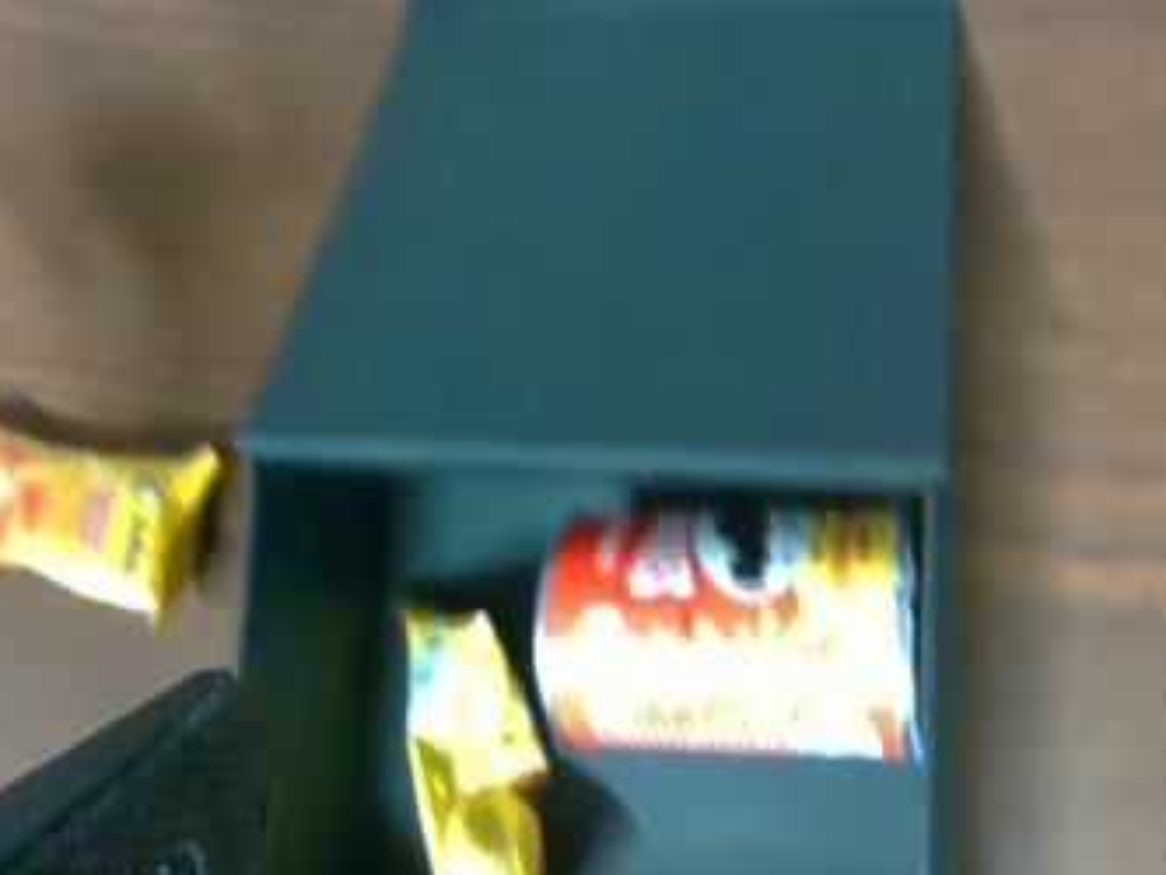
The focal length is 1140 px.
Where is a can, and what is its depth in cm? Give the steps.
Pixel: (726, 628)
Endpoints: (537, 633), (912, 633)
Size in the image = 912 - 537 = 375 px
Real size ≈ 10.0 cm
Distance = focal length * real size / size in the image = 1140 * 10.0 / 375 = 30.4 cm
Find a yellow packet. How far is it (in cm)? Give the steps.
Pixel: (477, 750)
Endpoints: (415, 785), (535, 782)
Size in the image = sqrt((535 - 415)^2 + (785 - 782)^2) = 120 px
Real size ≈ 3.7 cm
Distance = focal length * real size / size in the image = 1140 * 3.7 / 120 = 35.1 cm
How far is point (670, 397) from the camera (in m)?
0.305
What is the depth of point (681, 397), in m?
0.304
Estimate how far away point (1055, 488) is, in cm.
35.2
